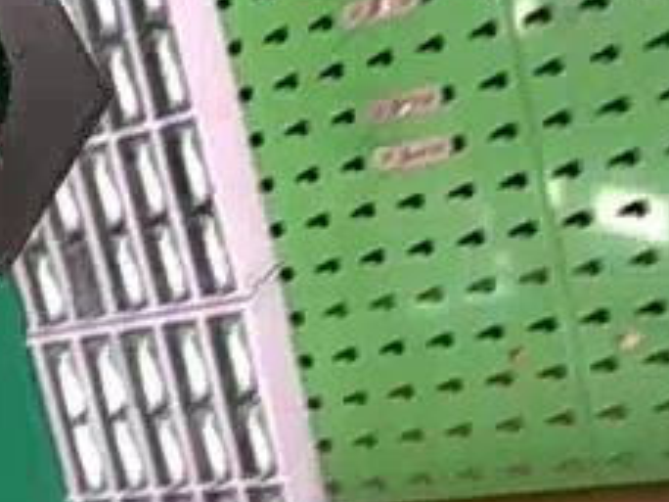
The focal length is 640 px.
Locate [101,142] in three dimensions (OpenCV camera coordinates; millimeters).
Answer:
(-207, -96, 535)

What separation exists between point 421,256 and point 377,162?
0.11 m

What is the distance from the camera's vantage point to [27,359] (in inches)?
22.39

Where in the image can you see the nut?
(51, 86)

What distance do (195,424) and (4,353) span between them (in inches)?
7.27

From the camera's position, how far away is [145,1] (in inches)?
19.97

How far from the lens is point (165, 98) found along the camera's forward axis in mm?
525

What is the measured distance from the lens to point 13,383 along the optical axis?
1.774 ft

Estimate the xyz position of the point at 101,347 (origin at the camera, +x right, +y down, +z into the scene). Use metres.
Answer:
(-0.216, 0.091, 0.566)

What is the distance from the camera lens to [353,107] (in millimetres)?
659

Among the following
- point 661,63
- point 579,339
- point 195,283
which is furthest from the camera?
point 579,339

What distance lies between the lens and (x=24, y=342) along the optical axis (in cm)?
56.9

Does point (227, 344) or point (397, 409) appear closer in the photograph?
point (227, 344)

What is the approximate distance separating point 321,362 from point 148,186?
29.0 centimetres

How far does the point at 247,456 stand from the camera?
0.57 metres

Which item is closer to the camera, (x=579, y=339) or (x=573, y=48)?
(x=573, y=48)

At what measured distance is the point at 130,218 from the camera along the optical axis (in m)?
0.54

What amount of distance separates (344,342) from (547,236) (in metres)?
0.23
